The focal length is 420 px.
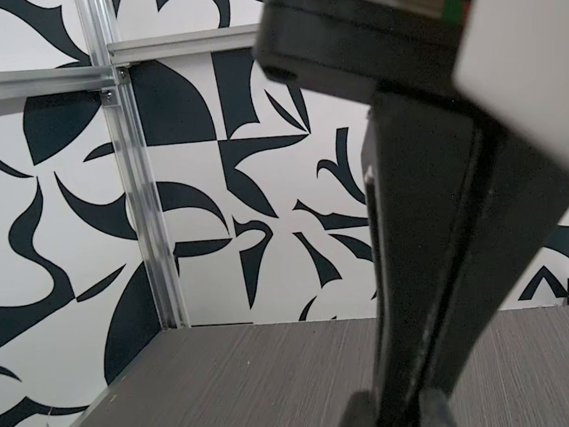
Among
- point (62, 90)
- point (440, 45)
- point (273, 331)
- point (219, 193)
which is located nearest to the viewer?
point (440, 45)

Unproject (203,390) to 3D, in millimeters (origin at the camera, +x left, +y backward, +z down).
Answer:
(101, -651, 226)

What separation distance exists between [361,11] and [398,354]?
0.218ft

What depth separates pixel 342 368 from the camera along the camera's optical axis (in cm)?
60.5

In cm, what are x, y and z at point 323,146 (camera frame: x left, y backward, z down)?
(-6.9, -70.3, -10.6)

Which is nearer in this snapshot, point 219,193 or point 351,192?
point 351,192

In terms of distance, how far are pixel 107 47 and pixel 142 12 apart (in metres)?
0.075

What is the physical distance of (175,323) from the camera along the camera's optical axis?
87.1cm

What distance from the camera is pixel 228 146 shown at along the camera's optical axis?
755 millimetres

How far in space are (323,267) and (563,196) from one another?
70.9 centimetres

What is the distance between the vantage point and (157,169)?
2.656ft

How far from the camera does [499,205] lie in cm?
7.5

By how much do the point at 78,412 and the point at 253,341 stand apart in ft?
0.802

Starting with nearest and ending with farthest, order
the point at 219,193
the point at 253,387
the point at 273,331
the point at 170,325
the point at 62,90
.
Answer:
the point at 253,387
the point at 62,90
the point at 273,331
the point at 219,193
the point at 170,325

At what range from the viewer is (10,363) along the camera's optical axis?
0.626 metres

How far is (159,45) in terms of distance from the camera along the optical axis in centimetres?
71.6

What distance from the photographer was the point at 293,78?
0.088 metres

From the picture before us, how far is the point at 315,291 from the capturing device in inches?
31.33

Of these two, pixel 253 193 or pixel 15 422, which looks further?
pixel 253 193

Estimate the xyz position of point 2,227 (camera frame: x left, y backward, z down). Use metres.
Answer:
(0.328, -0.620, 0.011)

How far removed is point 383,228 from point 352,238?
666mm

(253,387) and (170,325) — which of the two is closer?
(253,387)

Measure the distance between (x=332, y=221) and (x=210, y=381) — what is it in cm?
28.8
